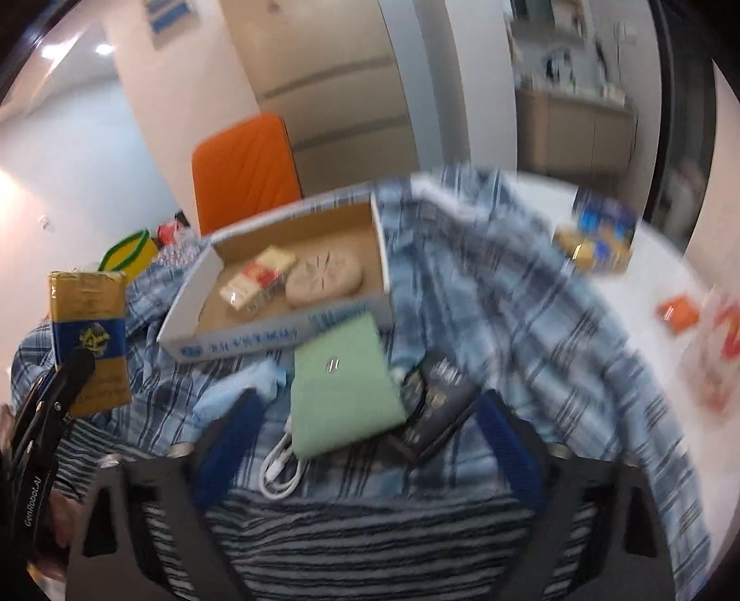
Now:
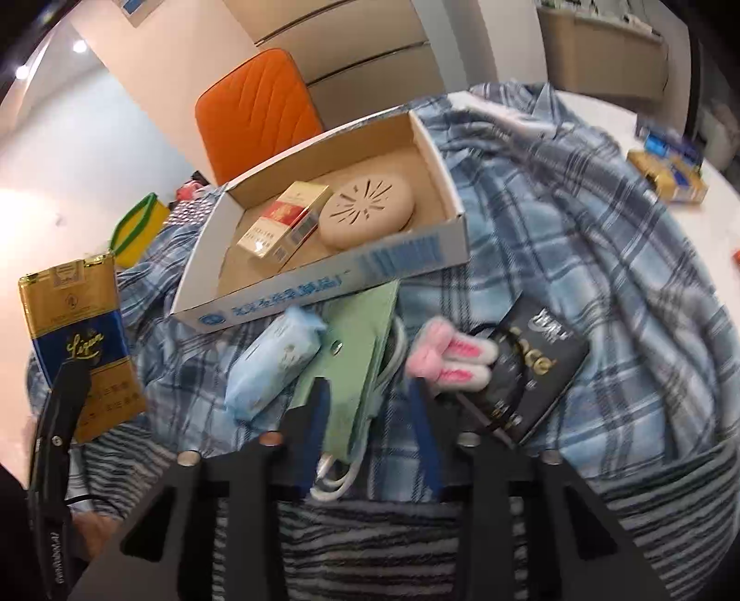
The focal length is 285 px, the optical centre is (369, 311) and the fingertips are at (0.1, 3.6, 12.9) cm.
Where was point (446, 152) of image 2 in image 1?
[396, 234]
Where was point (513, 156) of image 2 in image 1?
[449, 238]
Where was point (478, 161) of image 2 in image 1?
[421, 241]
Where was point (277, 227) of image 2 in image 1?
[252, 285]
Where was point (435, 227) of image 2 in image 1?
[369, 299]
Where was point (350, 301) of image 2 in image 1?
[302, 349]
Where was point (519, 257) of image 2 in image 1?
[436, 321]
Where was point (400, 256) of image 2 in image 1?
[340, 319]
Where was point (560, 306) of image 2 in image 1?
[465, 359]
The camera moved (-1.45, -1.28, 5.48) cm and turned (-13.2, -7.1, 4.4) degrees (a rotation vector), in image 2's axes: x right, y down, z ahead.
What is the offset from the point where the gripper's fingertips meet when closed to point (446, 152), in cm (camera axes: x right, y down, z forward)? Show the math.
In image 1: (396, 234)
Lens distortion: too large to triangulate
Depth by eye ≈ 23.3 cm
Right of the camera ≈ 7.3 cm
Down from the camera ≈ -15.1 cm
Offset = (right, down, depth) − fingertips = (7.3, -15.1, 23.3) − (0.1, 3.6, 12.9) = (7.2, -18.7, 10.4) cm
Between the fingers? no
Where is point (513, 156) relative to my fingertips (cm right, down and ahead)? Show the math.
In image 1: (449, 238)
Lens distortion: too large to triangulate
Depth by eye ≈ 19.5 cm
Right of the camera ≈ 12.4 cm
Down from the camera ≈ -13.4 cm
Offset = (right, down, depth) − fingertips = (12.4, -13.4, 19.5) − (0.1, 3.6, 12.9) = (12.3, -17.0, 6.6) cm
Between the fingers? no
